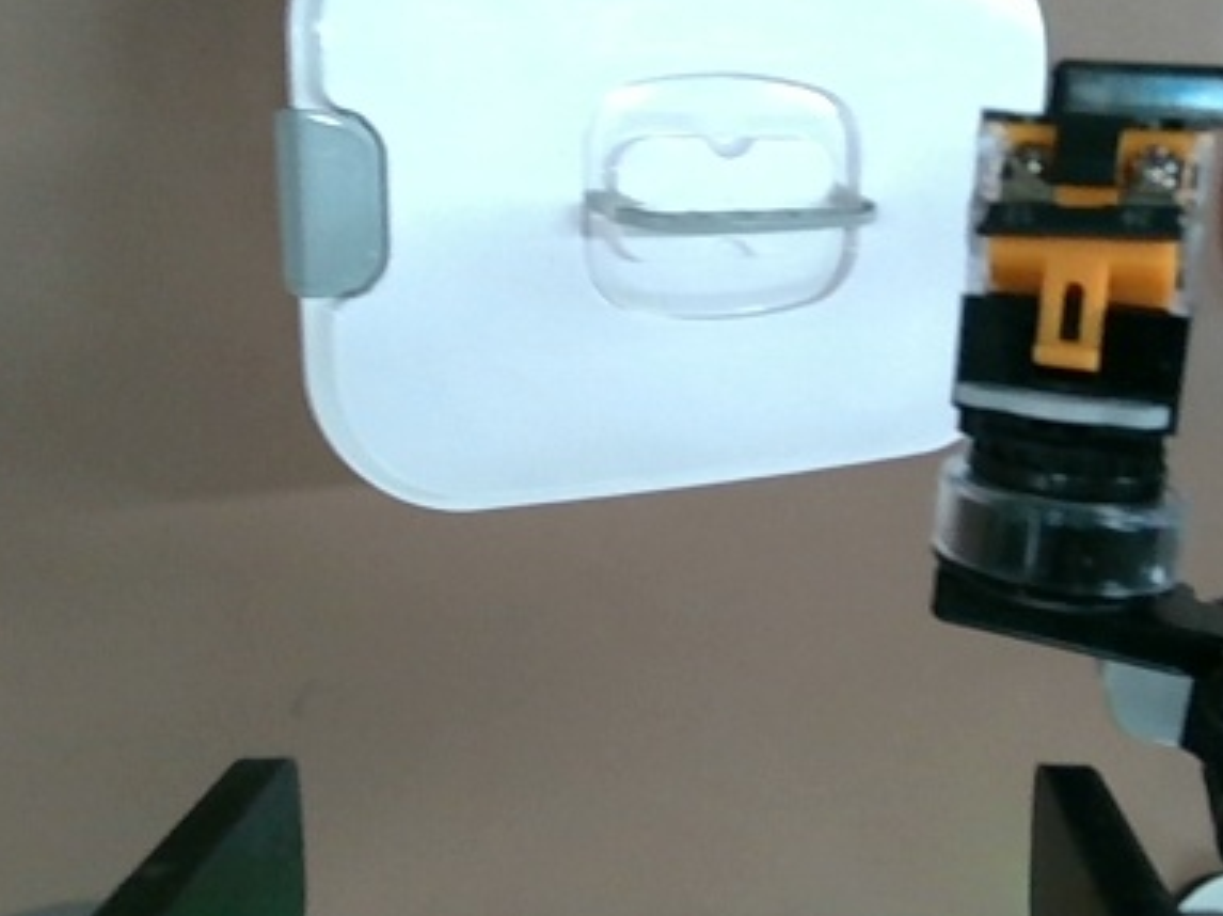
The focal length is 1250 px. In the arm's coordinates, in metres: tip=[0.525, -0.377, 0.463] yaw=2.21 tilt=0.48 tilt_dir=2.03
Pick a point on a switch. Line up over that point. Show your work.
Switch: at (1086, 344)
Spot straight below the gripper: (307, 404)
Gap right in the image ~ 0.077 m
Gap up in the image ~ 0.058 m
Image right, in the arm's axes = (cos(yaw), sin(yaw)) = (cos(2.21), sin(2.21)) = (-0.597, 0.803)
Image up, in the arm's axes = (-sin(yaw), cos(yaw)) = (-0.803, -0.597)
Move = gap right * image right + gap up * image up = 0.077 * (-0.597, 0.803) + 0.058 * (-0.803, -0.597) = (-0.093, 0.027) m
Goal = tip + move = (0.525, -0.377) + (-0.093, 0.027) = (0.432, -0.350) m
Distance to move = sqrt((-0.093)**2 + 0.027**2) = 0.097 m
Lined up to begin with (within 0.02 m)? 0.097 >= 0.02, so no
